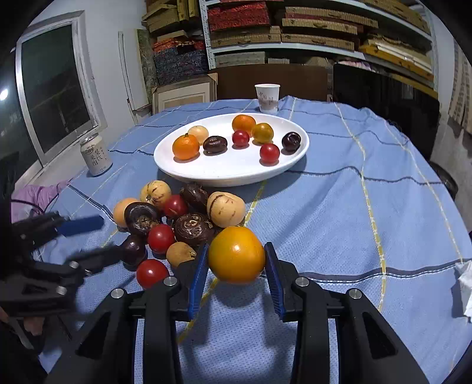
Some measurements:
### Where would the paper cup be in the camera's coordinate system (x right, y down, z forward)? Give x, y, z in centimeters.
[8.5, -30.1, 43.5]

